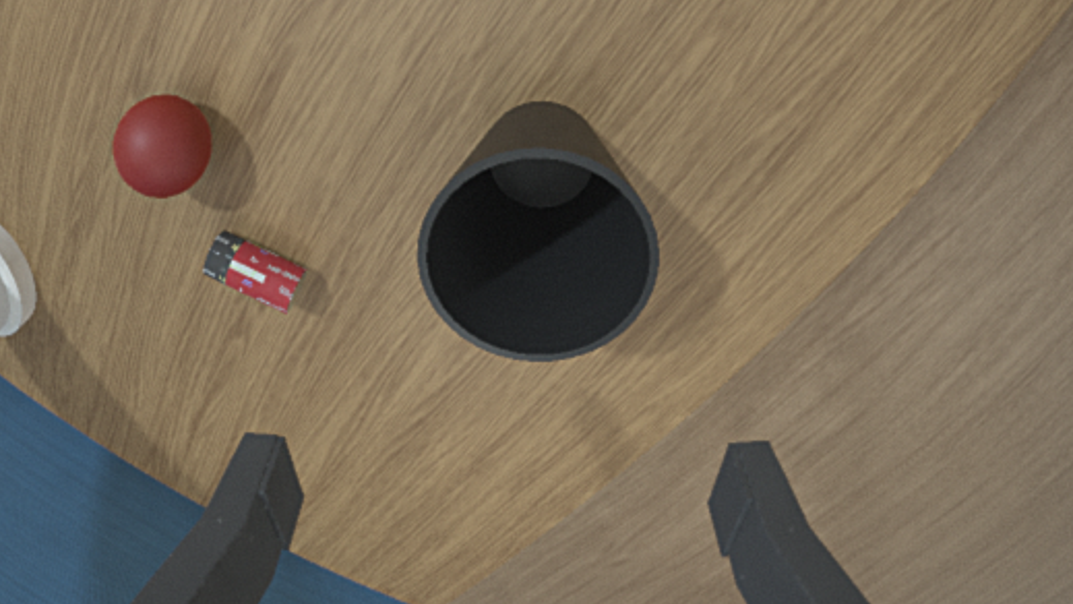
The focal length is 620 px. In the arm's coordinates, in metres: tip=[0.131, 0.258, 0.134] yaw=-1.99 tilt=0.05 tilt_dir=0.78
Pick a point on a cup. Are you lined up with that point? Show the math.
Cup: at (538, 240)
Going straight down, the gripper lands at: (528, 198)
Offset right in the image ≈ 0.005 m
Offset up in the image ≈ -0.007 m
Image right, in the arm's axes = (cos(yaw), sin(yaw)) = (cos(-1.99), sin(-1.99)) = (-0.407, -0.913)
Image up, in the arm's axes = (-sin(yaw), cos(yaw)) = (0.913, -0.407)
Move = offset right · image right + offset up · image up = 0.005 · (-0.407, -0.913) + (-0.007) · (0.913, -0.407) = (-0.008, -0.002) m
Goal = tip + move = (0.131, 0.258) + (-0.008, -0.002) = (0.123, 0.256) m
Length of the move = √((-0.008)² + (-0.002)²) = 0.008 m
Lined up (within 0.02 m)? 0.008 < 0.02, so yes
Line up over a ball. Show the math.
Ball: at (162, 145)
Going straight down, the gripper lands at: (528, 198)
Offset right in the image ≈ -0.160 m
Offset up in the image ≈ 0.042 m
Image right, in the arm's axes = (cos(yaw), sin(yaw)) = (cos(-1.99), sin(-1.99)) = (-0.407, -0.913)
Image up, in the arm's axes = (-sin(yaw), cos(yaw)) = (0.913, -0.407)
Move = offset right · image right + offset up · image up = -0.160 · (-0.407, -0.913) + 0.042 · (0.913, -0.407) = (0.103, 0.129) m
Goal = tip + move = (0.131, 0.258) + (0.103, 0.129) = (0.234, 0.387) m
Length of the move = √(0.103² + 0.129²) = 0.165 m
Already lined up (within 0.02 m)? 0.165 ≥ 0.02, so no
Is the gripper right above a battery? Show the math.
Battery: at (255, 272)
Going straight down, the gripper lands at: (528, 198)
Offset right in the image ≈ -0.136 m
Offset up in the image ≈ -0.033 m
Image right, in the arm's axes = (cos(yaw), sin(yaw)) = (cos(-1.99), sin(-1.99)) = (-0.407, -0.913)
Image up, in the arm's axes = (-sin(yaw), cos(yaw)) = (0.913, -0.407)
Move = offset right · image right + offset up · image up = -0.136 · (-0.407, -0.913) + (-0.033) · (0.913, -0.407) = (0.025, 0.138) m
Goal = tip + move = (0.131, 0.258) + (0.025, 0.138) = (0.156, 0.396) m
Length of the move = √(0.025² + 0.138²) = 0.140 m
Lined up (within 0.02 m)? 0.140 ≥ 0.02, so no
